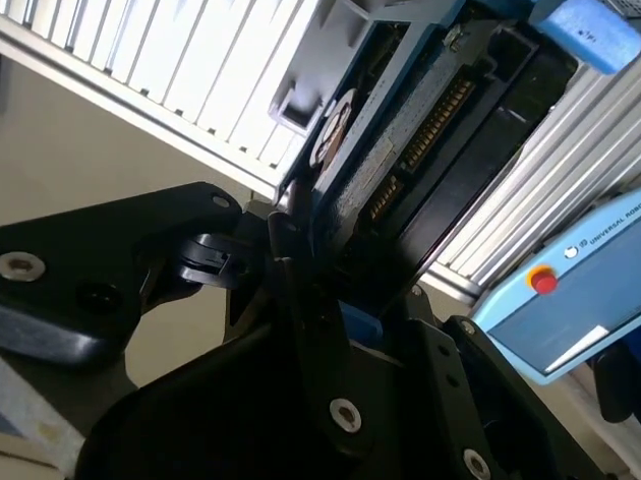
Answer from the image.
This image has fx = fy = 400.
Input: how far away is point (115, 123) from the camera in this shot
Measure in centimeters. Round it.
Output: 116 cm
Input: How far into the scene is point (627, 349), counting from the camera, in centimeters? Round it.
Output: 79 cm
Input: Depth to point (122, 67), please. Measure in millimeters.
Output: 423 mm
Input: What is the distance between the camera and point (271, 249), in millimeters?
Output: 109 mm
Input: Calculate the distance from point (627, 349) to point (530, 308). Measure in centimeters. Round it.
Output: 42 cm
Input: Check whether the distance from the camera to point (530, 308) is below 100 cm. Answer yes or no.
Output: yes
